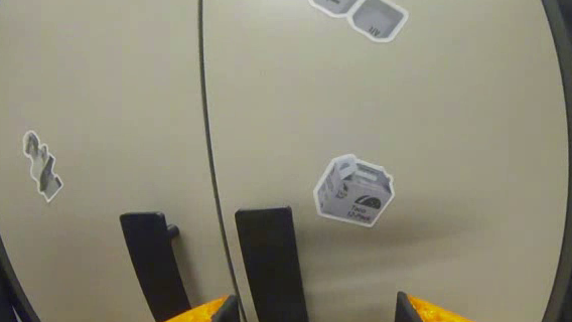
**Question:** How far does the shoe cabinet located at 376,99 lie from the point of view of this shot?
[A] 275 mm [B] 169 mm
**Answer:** B

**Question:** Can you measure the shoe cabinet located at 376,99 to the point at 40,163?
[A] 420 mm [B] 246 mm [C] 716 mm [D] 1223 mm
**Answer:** B

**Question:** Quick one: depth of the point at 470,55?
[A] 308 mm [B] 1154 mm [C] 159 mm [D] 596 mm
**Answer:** C

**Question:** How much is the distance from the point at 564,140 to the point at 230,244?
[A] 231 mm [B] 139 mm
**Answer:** A

